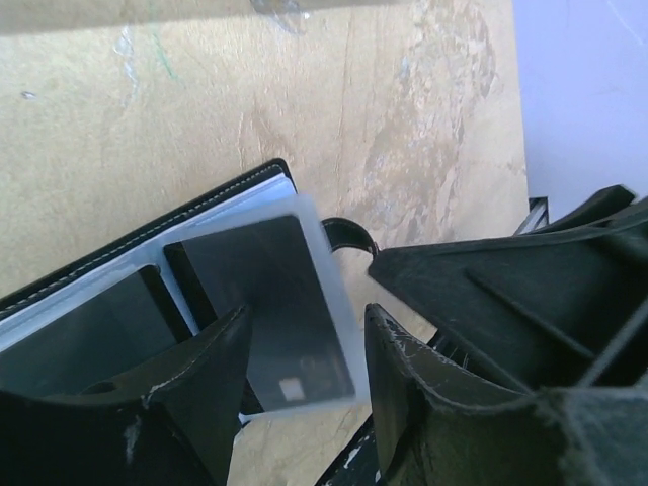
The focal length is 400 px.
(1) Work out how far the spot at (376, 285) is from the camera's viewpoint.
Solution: 25.9 centimetres
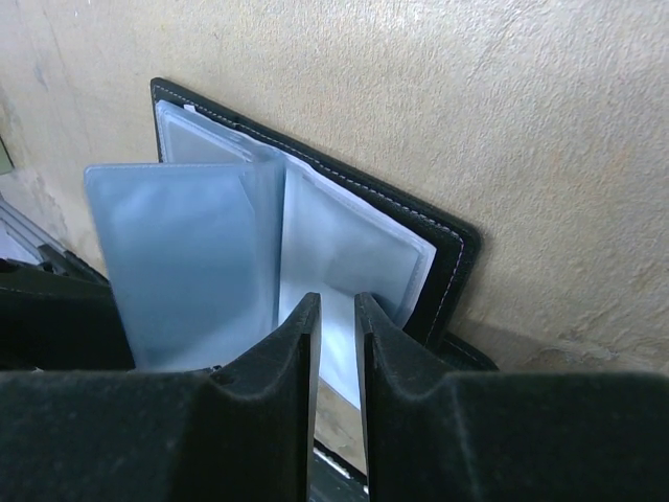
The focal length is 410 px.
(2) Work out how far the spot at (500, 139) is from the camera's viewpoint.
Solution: 9.8 centimetres
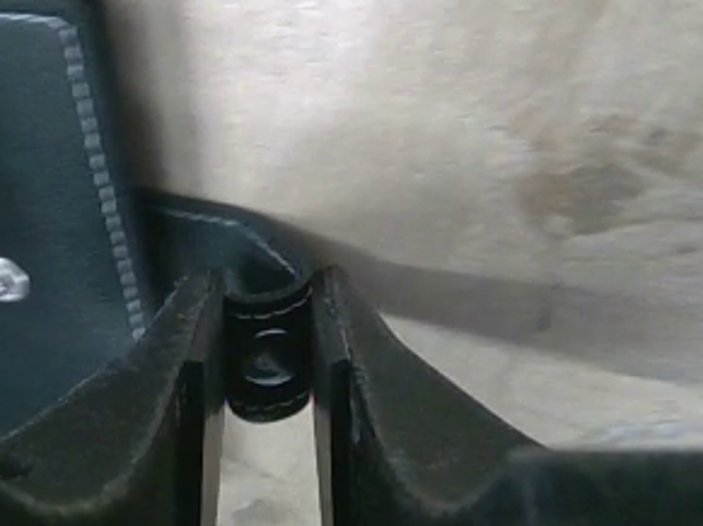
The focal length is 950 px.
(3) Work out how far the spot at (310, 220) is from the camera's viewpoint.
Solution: 14.6 centimetres
